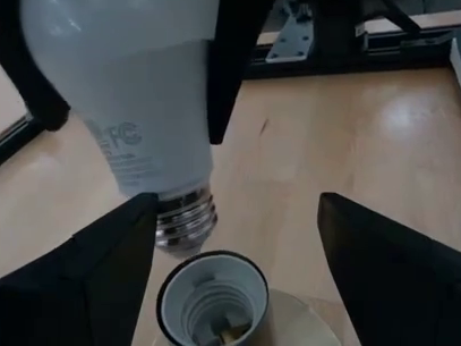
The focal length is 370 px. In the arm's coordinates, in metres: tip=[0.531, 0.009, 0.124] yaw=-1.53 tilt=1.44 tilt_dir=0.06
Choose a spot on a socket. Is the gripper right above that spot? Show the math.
Socket: at (213, 300)
Where the gripper would land: (255, 306)
Offset right in the image ≈ -0.015 m
Offset up in the image ≈ 0.007 m
Image right, in the arm's axes = (cos(yaw), sin(yaw)) = (cos(-1.53), sin(-1.53)) = (0.041, -0.999)
Image up, in the arm's axes = (-sin(yaw), cos(yaw)) = (0.999, 0.041)
Move = offset right × image right + offset up × image up = -0.015 × (0.041, -0.999) + 0.007 × (0.999, 0.041) = (0.006, 0.015) m
Goal = tip + move = (0.531, 0.009) + (0.006, 0.015) = (0.537, 0.024) m
Distance to move = √(0.006² + 0.015²) = 0.016 m
Lined up (within 0.02 m)? 0.016 < 0.02, so yes
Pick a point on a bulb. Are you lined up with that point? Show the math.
Bulb: at (127, 68)
Where the gripper would land: (255, 306)
Offset right in the image ≈ -0.019 m
Offset up in the image ≈ 0.000 m
Image right, in the arm's axes = (cos(yaw), sin(yaw)) = (cos(-1.53), sin(-1.53)) = (0.041, -0.999)
Image up, in the arm's axes = (-sin(yaw), cos(yaw)) = (0.999, 0.041)
Move = offset right × image right + offset up × image up = -0.019 × (0.041, -0.999) + 0.000 × (0.999, 0.041) = (-0.001, 0.019) m
Goal = tip + move = (0.531, 0.009) + (-0.001, 0.019) = (0.530, 0.028) m
Distance to move = √((-0.001)² + 0.019²) = 0.019 m
Lined up (within 0.02 m)? 0.019 < 0.02, so yes
